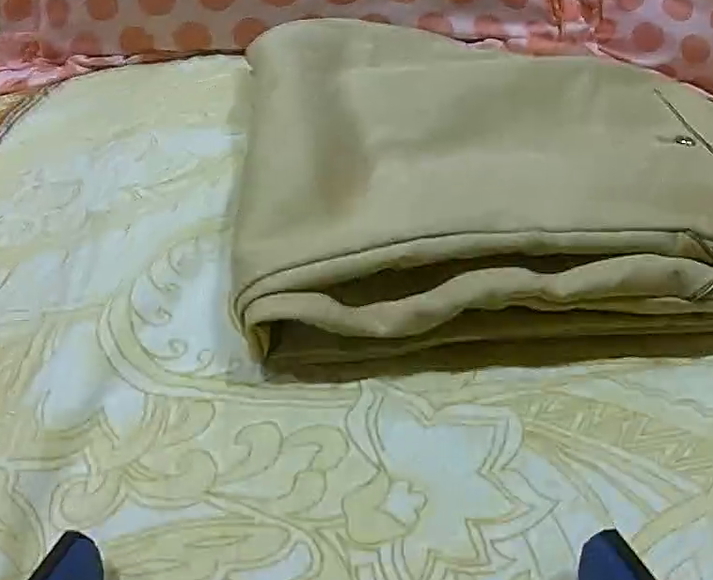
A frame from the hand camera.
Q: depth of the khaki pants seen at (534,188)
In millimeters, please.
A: approximately 167 mm
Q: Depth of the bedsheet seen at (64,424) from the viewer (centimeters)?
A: approximately 13.3 cm
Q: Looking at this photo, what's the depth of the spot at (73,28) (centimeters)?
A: approximately 38.2 cm
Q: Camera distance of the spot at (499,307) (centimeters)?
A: approximately 13.9 cm
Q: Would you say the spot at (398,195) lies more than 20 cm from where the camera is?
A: nope
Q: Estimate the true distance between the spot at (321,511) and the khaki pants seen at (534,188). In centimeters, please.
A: approximately 11.2 cm
